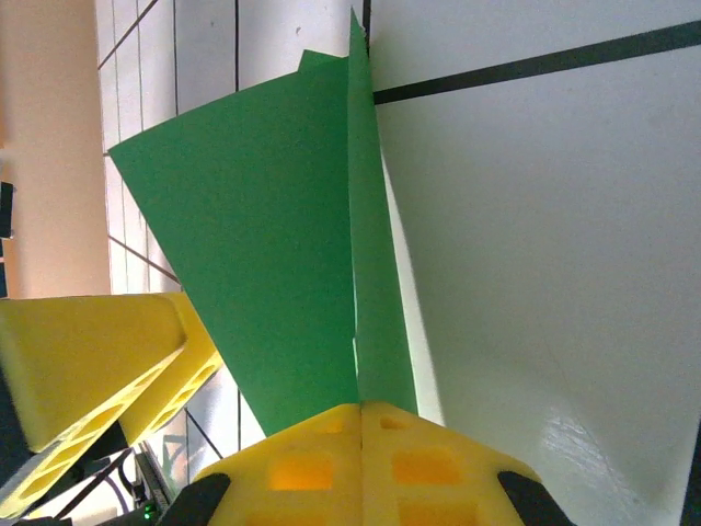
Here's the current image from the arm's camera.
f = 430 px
Relative to the camera, point (119, 298) sits at a depth of 11 centimetres.
Taking point (636, 290) as the reference, point (329, 203) is farther away by 4 centimetres.
The camera's distance to point (404, 118) comes out to 13 centimetres.
Point (329, 203) lies at a distance from point (636, 290) of about 7 centimetres.
The Euclidean distance from point (541, 66) to point (404, 118) measures 4 centimetres.
